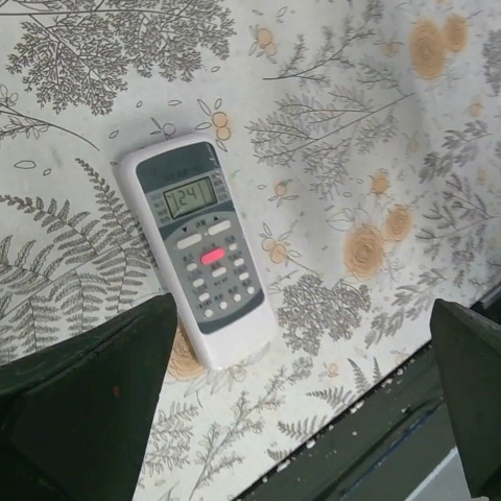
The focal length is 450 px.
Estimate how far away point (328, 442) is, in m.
0.342
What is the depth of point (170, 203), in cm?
23.5
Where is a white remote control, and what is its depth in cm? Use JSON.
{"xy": [169, 174], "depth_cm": 23.3}
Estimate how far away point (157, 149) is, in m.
0.230
